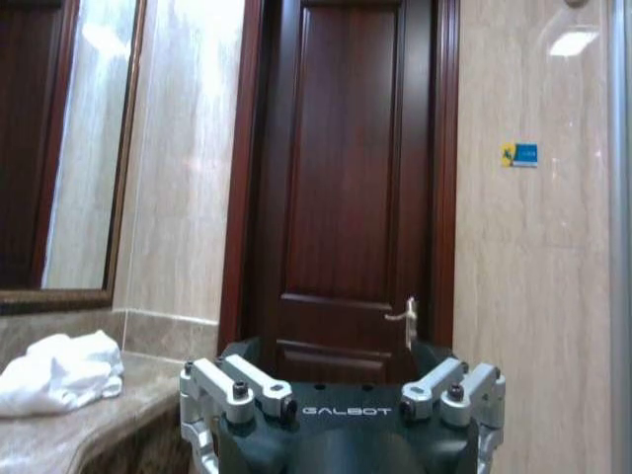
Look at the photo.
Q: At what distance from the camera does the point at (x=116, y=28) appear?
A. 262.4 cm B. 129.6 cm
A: B.
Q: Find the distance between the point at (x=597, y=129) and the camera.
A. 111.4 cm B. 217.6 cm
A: A.
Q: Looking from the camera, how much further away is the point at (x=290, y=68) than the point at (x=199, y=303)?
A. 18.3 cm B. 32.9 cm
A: A.
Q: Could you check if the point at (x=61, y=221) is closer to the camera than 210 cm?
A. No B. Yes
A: B.
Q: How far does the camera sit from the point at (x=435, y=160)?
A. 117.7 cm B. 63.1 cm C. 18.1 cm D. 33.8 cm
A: A.
